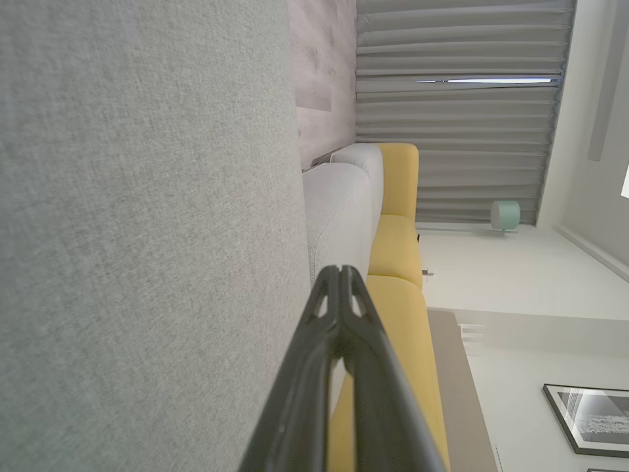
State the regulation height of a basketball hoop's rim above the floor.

A regulation basketball rim is 10 feet, or about 3.05 metres, above the floor.

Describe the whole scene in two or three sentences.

The photo shows a living room turned on its side, with a yellow and light grey sofa near closed grey curtains. A pale grey fabric surface fills much of the view, and a dark gripper reaches in from the edge. There is also a pale wall with a framed picture and a small light green lamp-like object.

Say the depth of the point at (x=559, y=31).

About 2.81 m from the camera.

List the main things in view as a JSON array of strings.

["sofa", "curtains", "lamp", "framed picture", "wall", "floor", "gripper"]

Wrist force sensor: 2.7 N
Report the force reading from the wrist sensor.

2.7 N

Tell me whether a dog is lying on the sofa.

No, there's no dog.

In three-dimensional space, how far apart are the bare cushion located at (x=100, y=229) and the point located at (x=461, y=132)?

About 3.72 m, straight-line.

